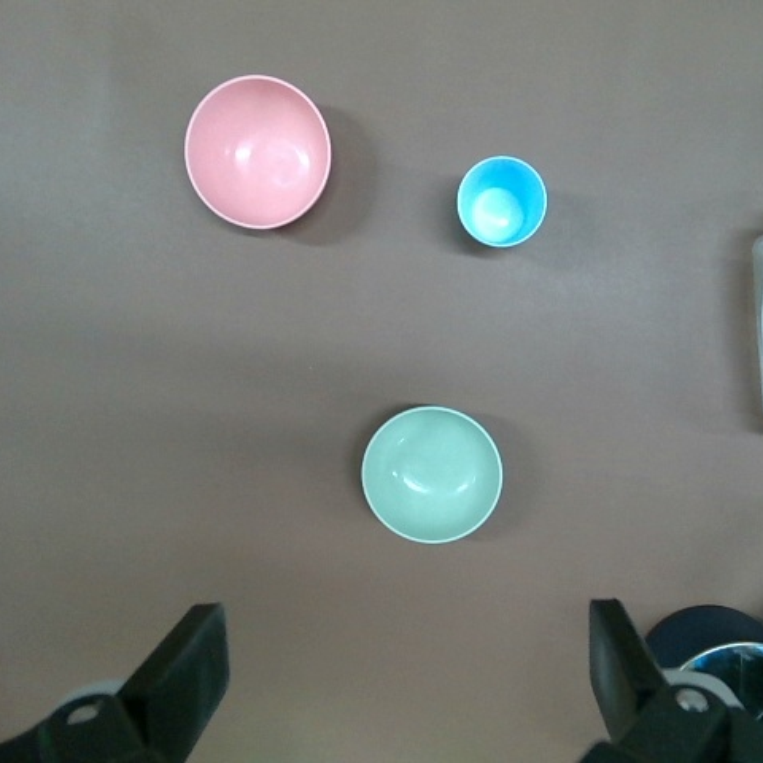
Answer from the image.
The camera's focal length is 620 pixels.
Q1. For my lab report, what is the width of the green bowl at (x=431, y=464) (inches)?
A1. 5.4

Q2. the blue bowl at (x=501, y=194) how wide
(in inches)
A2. 3.1

